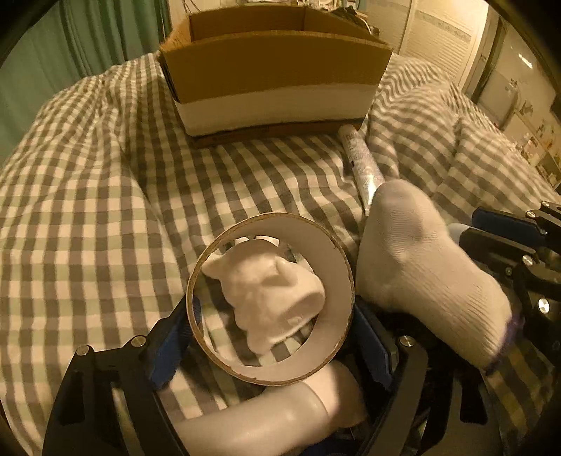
Question: What's the depth to the white figurine at (267,298)? Measure in meters. Format: JSON
Answer: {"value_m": 0.100}

Question: how much further is point (142,157) than point (176,247) from the cam
Measure in meters. Format: JSON
Answer: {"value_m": 0.031}

Question: Point (315,171) further away than point (128,269)? Format: JSON
Answer: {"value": true}

